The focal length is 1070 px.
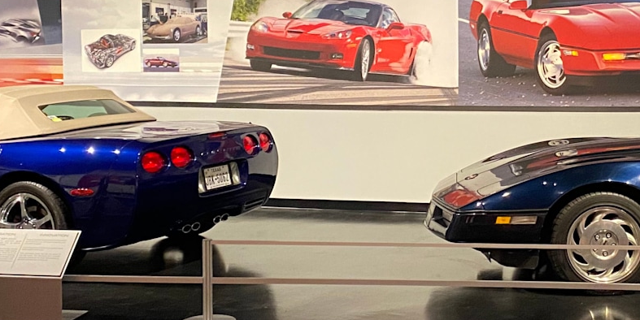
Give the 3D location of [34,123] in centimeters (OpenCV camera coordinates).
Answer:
(-197, -26, 766)

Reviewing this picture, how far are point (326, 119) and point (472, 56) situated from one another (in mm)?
1568

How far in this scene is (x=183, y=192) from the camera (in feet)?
23.8

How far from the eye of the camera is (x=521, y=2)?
9.67 meters

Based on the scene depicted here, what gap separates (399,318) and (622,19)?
4.50 meters

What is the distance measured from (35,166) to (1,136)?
1.46 ft

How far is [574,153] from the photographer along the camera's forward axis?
269 inches

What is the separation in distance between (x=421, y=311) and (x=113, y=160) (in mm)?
2236

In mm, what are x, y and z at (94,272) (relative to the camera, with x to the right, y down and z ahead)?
(-1538, 772, 7596)

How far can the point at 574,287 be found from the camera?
571 cm

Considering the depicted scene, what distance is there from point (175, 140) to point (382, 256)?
195 centimetres

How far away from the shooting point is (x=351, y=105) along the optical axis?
34.0 feet

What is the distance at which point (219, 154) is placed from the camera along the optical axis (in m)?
7.54

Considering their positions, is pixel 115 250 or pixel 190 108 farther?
pixel 190 108

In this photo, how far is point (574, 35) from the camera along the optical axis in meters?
9.49

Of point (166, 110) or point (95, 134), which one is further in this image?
point (166, 110)

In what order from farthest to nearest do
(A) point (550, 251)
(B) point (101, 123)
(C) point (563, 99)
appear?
(C) point (563, 99)
(B) point (101, 123)
(A) point (550, 251)

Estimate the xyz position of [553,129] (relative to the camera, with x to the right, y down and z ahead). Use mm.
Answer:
(2161, -281, 9805)

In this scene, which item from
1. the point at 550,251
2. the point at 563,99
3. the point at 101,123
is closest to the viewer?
the point at 550,251

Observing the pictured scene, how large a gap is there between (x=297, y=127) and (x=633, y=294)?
4.65 meters

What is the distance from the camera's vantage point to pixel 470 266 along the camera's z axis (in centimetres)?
767

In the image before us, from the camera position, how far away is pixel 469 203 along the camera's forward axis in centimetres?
651

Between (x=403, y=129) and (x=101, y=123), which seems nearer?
(x=101, y=123)
